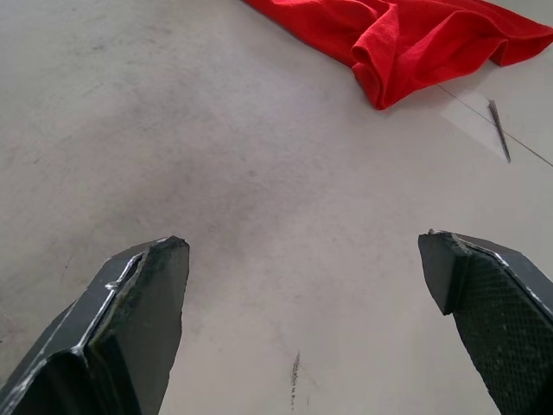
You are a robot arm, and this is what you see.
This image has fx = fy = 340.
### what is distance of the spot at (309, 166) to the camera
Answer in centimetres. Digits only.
23.9

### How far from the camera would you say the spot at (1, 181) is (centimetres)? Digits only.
21.0

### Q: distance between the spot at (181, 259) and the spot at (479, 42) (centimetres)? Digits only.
32.8

